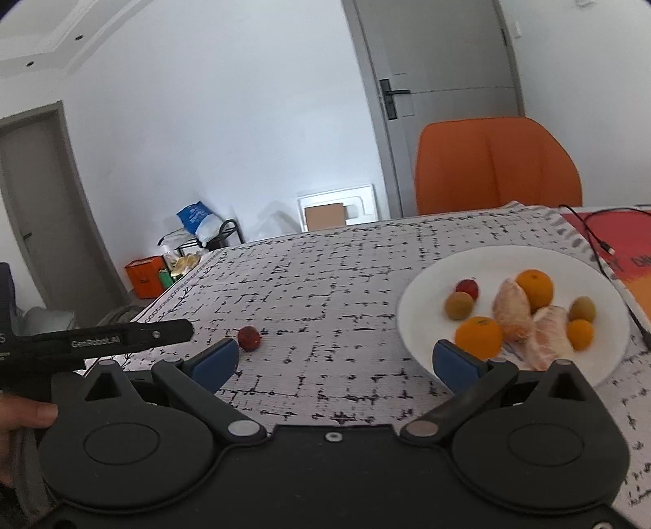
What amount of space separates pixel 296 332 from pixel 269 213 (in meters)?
1.726

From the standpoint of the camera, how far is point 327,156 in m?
1.691

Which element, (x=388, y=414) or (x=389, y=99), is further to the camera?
(x=389, y=99)

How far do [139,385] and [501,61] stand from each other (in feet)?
6.274

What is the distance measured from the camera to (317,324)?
1.040 feet

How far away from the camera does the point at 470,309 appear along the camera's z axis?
0.255m

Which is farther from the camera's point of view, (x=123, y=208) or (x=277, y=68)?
(x=123, y=208)

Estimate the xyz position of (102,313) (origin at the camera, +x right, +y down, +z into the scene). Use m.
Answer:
(-2.144, 0.415, 2.178)

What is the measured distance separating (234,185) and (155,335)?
1868mm

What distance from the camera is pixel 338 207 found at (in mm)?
1778

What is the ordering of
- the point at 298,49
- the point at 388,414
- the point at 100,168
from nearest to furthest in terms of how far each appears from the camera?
1. the point at 388,414
2. the point at 298,49
3. the point at 100,168

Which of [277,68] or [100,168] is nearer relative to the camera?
[277,68]

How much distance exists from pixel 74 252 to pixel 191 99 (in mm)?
1659

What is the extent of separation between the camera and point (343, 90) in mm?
1486

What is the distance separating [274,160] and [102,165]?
5.486 ft

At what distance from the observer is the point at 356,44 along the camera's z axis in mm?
1330

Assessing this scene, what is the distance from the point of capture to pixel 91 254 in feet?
6.829

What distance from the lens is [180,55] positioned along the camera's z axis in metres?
1.467

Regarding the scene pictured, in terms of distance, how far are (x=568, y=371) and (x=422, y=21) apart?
182.2 cm

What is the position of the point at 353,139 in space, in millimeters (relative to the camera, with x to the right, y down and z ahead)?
(108, -731, 1616)

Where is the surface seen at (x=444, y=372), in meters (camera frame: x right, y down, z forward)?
(0.044, 0.041, 0.110)

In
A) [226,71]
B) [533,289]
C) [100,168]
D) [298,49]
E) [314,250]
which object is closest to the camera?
[533,289]

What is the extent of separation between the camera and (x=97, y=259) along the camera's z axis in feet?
7.030
